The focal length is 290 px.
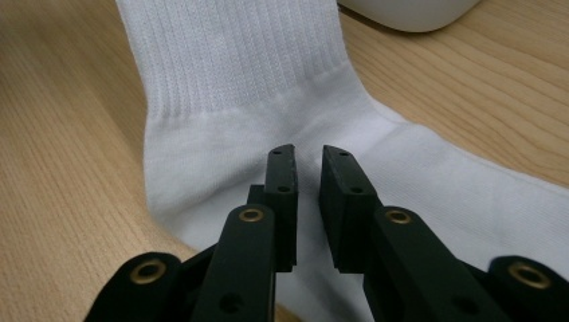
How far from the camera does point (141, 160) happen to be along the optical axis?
0.415 feet

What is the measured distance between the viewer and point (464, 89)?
0.138 meters

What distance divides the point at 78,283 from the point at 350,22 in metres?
0.177

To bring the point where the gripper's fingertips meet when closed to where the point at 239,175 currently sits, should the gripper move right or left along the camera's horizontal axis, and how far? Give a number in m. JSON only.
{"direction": "left", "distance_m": 0.025}

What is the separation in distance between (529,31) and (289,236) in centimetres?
17.5

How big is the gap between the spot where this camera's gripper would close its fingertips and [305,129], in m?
0.019

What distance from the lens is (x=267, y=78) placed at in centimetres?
13.5

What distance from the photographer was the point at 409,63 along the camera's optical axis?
0.483ft

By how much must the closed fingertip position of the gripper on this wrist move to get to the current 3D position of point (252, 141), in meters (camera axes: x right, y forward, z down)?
(-0.021, 0.001, -0.014)

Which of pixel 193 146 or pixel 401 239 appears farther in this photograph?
pixel 193 146

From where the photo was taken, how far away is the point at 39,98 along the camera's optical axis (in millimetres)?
147

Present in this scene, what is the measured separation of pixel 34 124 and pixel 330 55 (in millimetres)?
145

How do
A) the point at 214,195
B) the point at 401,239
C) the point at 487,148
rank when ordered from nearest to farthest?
the point at 401,239, the point at 214,195, the point at 487,148

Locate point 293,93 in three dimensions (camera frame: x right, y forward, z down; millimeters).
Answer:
(4, 135, -31)

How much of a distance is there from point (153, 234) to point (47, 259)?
3.9 centimetres

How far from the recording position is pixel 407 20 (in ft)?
0.478

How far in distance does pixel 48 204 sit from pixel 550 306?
15.8cm

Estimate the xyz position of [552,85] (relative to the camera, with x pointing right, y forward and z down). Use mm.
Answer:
(126, 136, -35)

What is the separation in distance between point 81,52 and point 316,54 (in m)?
0.133

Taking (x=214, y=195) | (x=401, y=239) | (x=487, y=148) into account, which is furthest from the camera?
(x=487, y=148)

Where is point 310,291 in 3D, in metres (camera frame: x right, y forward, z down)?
(0.008, 0.086, 0.039)

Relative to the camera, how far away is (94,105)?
143mm

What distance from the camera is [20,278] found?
0.105m

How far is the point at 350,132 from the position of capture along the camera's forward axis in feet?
0.376

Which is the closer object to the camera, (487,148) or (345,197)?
(345,197)

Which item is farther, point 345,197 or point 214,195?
point 214,195

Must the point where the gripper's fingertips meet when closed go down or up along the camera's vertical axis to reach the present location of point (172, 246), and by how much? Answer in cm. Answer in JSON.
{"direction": "down", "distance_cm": 2.3}
